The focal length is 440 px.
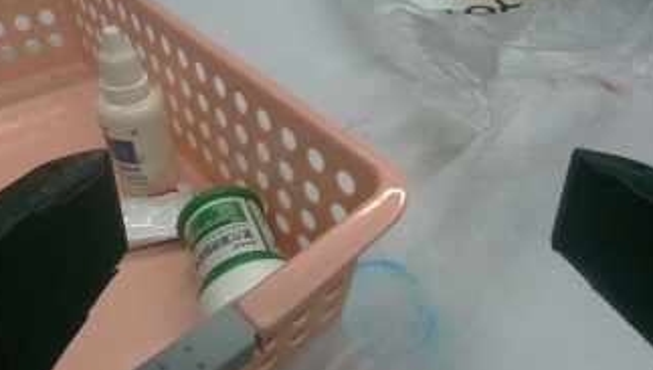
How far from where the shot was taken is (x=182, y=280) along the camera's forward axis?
19.6 cm

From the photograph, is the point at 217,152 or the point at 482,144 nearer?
the point at 217,152

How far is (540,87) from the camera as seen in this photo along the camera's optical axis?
33.3 cm

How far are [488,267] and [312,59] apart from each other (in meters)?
0.21

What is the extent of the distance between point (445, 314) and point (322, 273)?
10.8cm

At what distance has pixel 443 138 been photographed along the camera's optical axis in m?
0.28

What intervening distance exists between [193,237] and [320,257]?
0.272 ft

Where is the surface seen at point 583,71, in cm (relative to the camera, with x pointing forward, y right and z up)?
(35.2, 20.4, 9.0)

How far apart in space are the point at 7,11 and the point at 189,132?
15.3cm

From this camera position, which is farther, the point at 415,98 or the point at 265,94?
the point at 415,98

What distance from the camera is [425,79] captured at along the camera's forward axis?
1.067 ft

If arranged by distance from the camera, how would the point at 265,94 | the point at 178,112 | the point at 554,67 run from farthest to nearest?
the point at 554,67
the point at 178,112
the point at 265,94

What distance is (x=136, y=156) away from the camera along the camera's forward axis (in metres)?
0.21

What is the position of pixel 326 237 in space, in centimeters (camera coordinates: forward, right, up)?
(11.6, 0.0, -1.4)

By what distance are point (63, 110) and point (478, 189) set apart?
259 mm

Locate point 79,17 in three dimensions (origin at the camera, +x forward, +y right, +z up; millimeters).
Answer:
(282, -160, 109)

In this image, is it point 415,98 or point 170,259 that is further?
point 415,98

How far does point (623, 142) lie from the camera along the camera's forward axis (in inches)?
11.69

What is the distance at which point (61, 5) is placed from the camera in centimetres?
28.2

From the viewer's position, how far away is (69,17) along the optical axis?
0.945 ft

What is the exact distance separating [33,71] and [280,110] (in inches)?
8.95

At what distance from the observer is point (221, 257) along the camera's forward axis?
0.16 m

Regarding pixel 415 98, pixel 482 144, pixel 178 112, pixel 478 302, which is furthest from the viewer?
pixel 415 98
